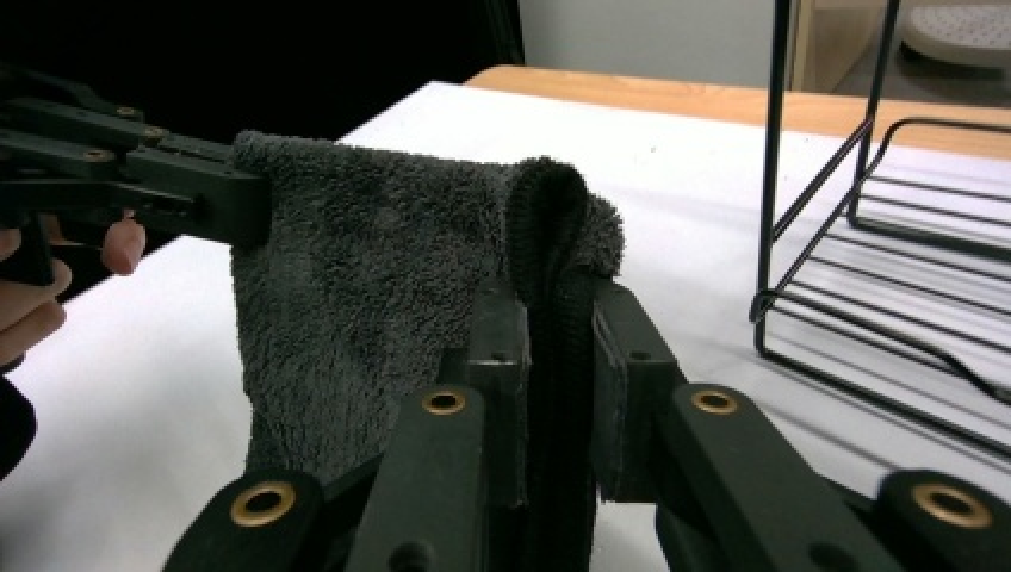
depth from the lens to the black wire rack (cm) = 24.9
